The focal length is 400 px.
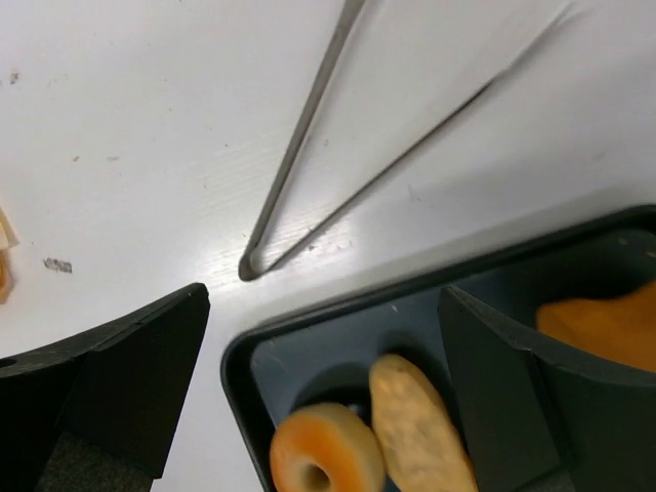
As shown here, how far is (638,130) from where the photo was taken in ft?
0.83

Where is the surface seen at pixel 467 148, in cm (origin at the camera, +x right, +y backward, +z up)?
(9.0, -27.6, 6.5)

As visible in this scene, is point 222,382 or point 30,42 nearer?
point 222,382

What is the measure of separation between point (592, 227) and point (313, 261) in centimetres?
19.0

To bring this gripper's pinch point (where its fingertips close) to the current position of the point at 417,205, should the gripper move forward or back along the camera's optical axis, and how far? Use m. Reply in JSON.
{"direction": "forward", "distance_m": 0.138}

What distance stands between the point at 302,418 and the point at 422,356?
0.10 m

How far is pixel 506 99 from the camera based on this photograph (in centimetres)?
26.7

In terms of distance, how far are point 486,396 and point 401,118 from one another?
0.22 meters

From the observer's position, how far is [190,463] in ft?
1.17

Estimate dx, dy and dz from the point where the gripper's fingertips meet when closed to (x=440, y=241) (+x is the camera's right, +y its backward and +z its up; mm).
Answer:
(79, -138, 20)

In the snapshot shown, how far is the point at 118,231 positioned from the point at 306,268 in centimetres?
17.2

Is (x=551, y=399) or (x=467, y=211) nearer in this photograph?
(x=551, y=399)

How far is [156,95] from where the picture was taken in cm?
32.1

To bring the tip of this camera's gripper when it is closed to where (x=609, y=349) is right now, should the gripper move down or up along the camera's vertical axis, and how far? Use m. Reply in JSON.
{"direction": "down", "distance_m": 0.031}

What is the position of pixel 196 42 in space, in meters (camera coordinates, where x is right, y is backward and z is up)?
(-0.109, -0.309, 0.155)

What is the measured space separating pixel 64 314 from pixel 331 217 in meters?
0.27

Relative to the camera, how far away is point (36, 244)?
36.6 centimetres

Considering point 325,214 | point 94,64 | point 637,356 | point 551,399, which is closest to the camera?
point 551,399

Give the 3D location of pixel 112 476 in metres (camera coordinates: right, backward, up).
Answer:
(-0.051, -0.089, -0.052)

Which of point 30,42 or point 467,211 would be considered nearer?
point 467,211

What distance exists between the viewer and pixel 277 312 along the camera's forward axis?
1.055ft

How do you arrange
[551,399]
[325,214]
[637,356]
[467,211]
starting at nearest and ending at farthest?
[551,399], [637,356], [467,211], [325,214]

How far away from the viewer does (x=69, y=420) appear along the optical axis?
7.5 cm

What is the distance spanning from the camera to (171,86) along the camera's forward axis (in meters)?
0.32

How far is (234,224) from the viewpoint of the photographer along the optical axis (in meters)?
0.32

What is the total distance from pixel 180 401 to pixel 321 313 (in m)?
0.18

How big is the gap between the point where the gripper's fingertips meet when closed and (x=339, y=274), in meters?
0.16
